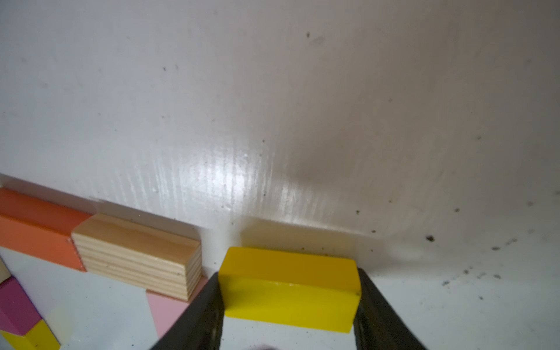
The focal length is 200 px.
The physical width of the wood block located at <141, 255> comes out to 1.2 inches.
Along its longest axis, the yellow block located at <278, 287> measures 2.3 inches.
